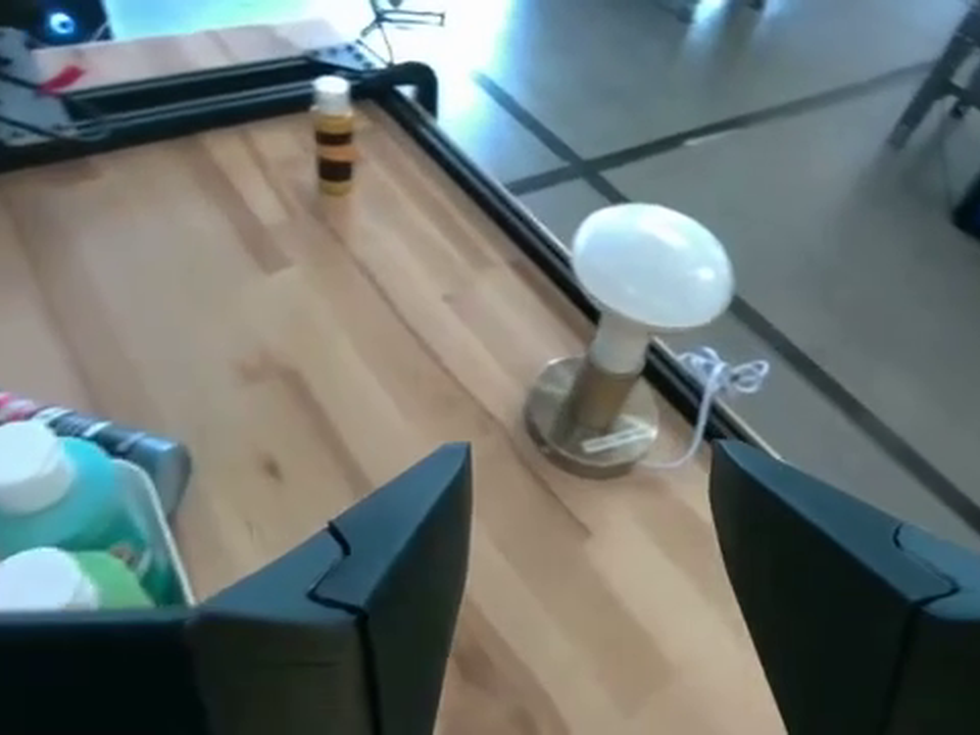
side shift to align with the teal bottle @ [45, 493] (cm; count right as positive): -19.0
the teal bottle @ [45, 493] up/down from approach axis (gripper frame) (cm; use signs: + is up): -7.2
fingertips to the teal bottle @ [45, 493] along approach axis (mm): 109
